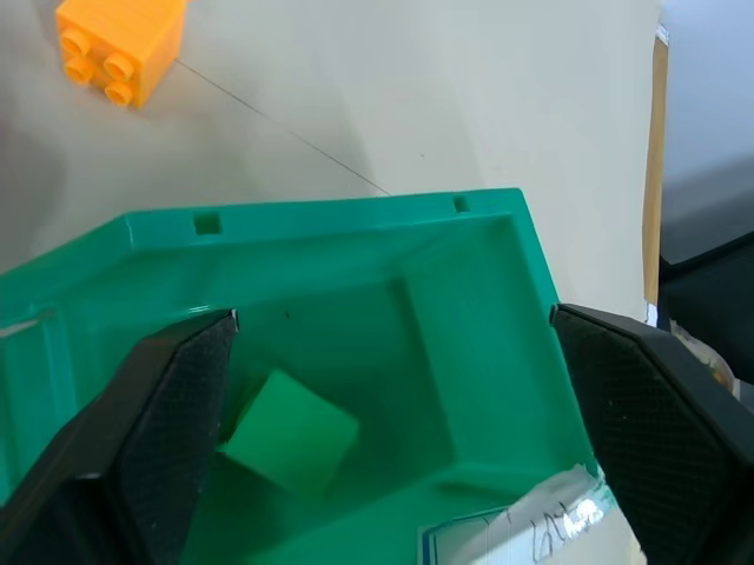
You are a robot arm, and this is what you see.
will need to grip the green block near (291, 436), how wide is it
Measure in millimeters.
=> 40
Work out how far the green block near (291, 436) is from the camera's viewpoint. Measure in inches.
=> 6.2
